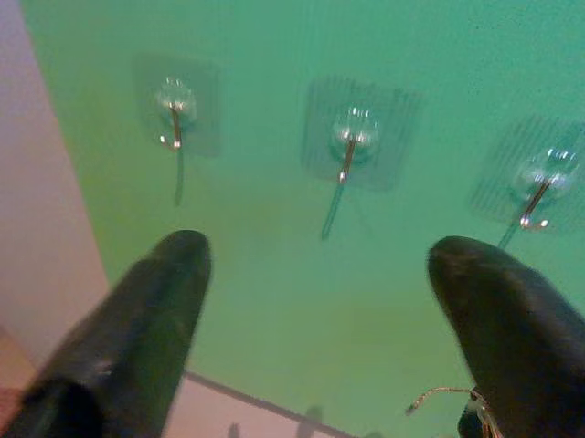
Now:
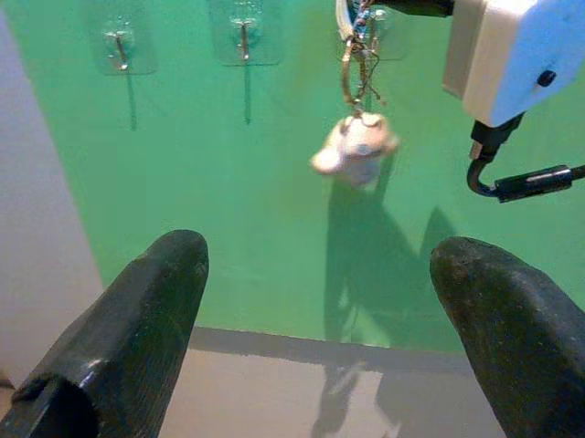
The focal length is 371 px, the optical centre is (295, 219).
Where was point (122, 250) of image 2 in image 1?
hidden
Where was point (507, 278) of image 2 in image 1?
on the gripper
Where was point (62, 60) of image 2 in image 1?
[99, 112]
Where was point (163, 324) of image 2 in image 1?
on the gripper
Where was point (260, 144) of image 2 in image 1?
[333, 264]
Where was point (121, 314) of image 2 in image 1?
on the gripper
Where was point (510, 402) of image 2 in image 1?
on the gripper
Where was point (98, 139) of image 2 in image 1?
[132, 201]
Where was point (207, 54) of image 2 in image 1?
[291, 156]
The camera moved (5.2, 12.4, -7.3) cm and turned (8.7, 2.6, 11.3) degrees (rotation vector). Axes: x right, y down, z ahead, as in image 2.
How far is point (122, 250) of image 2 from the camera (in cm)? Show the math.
In image 1: hidden, so can't triangulate
Depth by eye ≈ 39.5 cm
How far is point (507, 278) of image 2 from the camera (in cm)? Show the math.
In image 1: it moves with the camera, so can't triangulate
Depth by eye ≈ 7.5 cm
